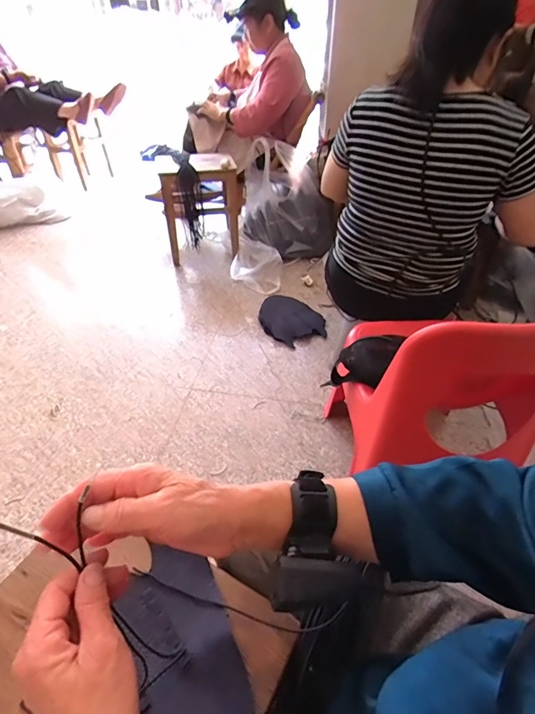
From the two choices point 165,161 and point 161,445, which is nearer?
point 161,445

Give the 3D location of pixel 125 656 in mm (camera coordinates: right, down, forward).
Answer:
(-92, 193, 261)

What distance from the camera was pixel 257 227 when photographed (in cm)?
188.9

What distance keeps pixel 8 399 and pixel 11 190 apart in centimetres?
147.0

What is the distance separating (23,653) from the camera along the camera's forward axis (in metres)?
0.250

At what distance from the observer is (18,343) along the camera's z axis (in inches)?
56.45

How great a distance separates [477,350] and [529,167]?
0.559 m

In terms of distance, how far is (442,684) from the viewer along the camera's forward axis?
0.344m

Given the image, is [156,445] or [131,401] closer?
[156,445]

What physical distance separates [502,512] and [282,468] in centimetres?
78.1

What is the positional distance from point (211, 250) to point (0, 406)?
1.108 meters

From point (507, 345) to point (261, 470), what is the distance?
671 millimetres

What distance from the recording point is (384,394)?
2.319ft

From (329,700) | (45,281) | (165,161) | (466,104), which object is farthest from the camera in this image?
(45,281)

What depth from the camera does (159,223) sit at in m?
2.141

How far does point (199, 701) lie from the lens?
1.322ft

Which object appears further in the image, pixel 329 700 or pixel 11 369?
pixel 11 369

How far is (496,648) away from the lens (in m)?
0.381

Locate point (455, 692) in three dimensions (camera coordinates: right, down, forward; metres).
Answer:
(0.157, 0.280, 0.337)

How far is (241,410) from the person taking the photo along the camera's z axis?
3.944 feet

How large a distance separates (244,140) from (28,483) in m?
1.652

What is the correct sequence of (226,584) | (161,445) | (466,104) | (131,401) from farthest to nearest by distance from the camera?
(131,401) → (161,445) → (466,104) → (226,584)

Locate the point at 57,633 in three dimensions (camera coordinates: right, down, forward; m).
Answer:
(-0.136, 0.179, 0.262)
